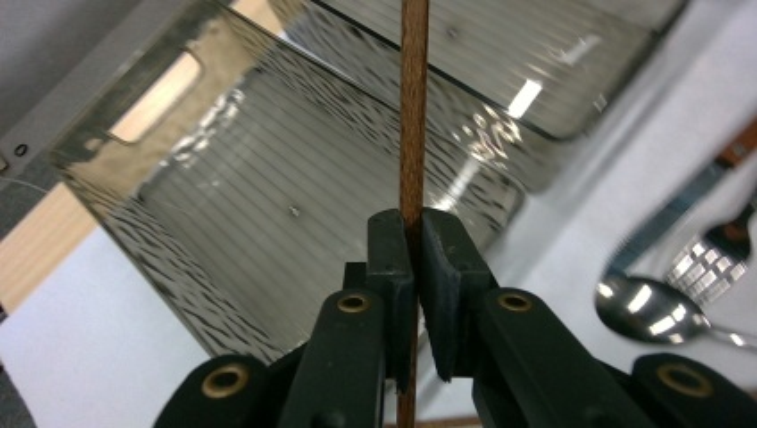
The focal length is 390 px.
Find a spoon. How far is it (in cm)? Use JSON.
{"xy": [645, 309], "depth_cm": 21.7}
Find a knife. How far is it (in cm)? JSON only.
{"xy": [650, 230], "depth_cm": 22.7}
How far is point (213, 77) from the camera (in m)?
0.31
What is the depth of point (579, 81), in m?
0.27
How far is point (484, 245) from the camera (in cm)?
24.9
